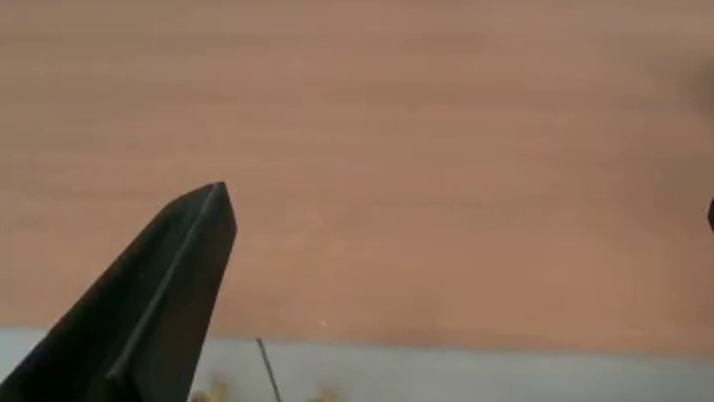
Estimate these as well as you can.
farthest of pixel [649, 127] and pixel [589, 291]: pixel [649, 127]
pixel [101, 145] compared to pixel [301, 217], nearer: pixel [301, 217]
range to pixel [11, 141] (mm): 585
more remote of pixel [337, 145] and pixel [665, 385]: pixel [337, 145]
